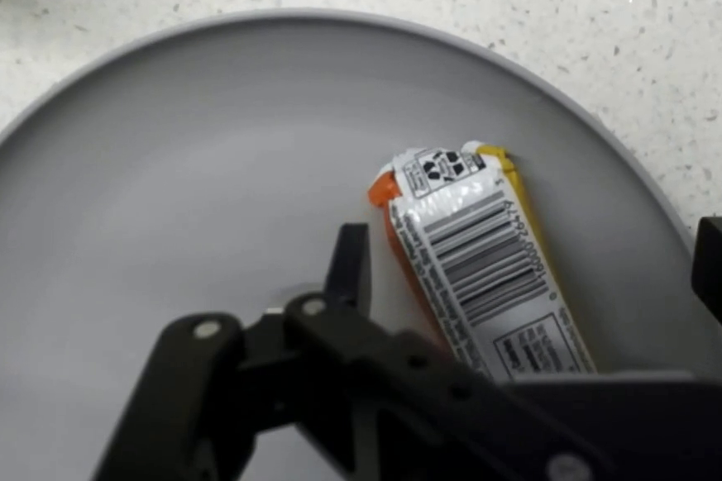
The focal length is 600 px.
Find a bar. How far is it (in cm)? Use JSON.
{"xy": [487, 257], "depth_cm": 17.0}
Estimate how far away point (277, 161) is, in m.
0.193
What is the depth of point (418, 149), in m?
0.188
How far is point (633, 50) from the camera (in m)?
0.188
